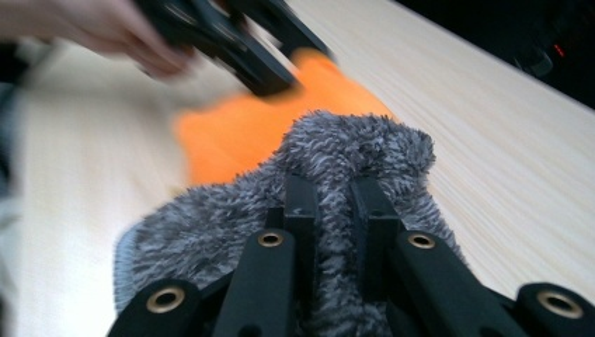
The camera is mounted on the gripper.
Query: How far is the orange plush at (239, 127) from where the picture was taken? Round it.
Result: Looks like 13 cm.
Query: Which is nearer to us in this shot, point (515, 106) or point (258, 257)?
Result: Point (258, 257) is nearer.
Query: What depth would a depth sensor at the camera report for point (524, 56)? Round it.
Result: Maybe 149 cm.
Query: At what distance from the camera does the grey cover at (351, 148) appear? Round it.
Result: Around 9 cm.
Query: In terms of depth, which comes first from the camera: point (562, 155) or point (526, 27)?
Result: Point (562, 155).
Query: What's the camera's distance to point (115, 174)? Round it.
Result: That's 22 cm.
Query: i need the depth for point (117, 79)
Round it.
Result: It's roughly 31 cm from the lens.
